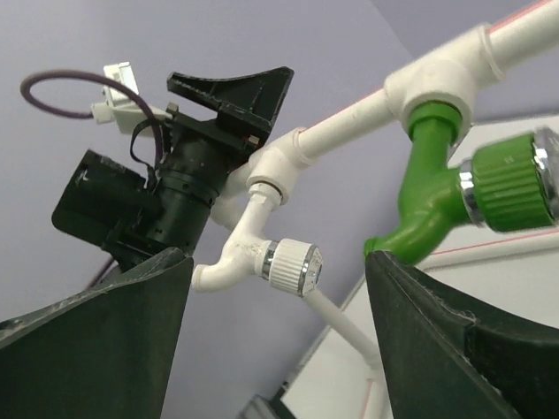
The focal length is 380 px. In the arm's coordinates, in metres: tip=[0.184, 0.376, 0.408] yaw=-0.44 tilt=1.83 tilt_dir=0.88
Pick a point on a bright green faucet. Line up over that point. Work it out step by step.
Bright green faucet: at (514, 190)
Going straight down, the gripper lands: below the picture
Error right in the picture ≈ 0.082 m
Error up in the picture ≈ 0.001 m
Picture right, in the arm's axes = (cos(yaw), sin(yaw)) = (cos(-0.44), sin(-0.44)) = (0.905, -0.426)
Picture up, in the arm's axes = (-sin(yaw), cos(yaw)) = (0.426, 0.905)
Move = error right × picture right + error up × picture up = 0.082 × (0.905, -0.426) + 0.001 × (0.426, 0.905) = (0.075, -0.034) m
Target = tip + move = (0.184, 0.376) + (0.075, -0.034) = (0.259, 0.342) m
Length of the move = √(0.075² + (-0.034)²) = 0.082 m
Already lined up (within 0.02 m)? 0.082 ≥ 0.02, so no
